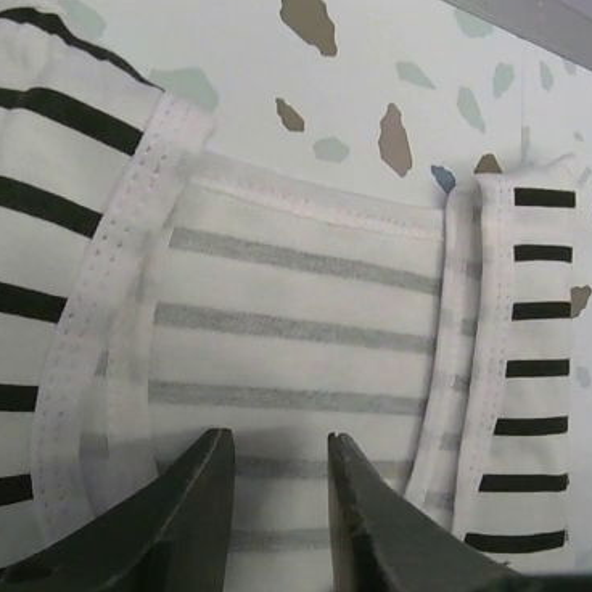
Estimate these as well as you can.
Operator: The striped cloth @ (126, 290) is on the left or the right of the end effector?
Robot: left
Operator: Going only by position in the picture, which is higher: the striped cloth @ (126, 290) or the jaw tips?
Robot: the striped cloth @ (126, 290)
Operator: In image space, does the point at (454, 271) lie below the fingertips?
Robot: no
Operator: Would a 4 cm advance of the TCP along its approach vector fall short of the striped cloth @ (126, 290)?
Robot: no
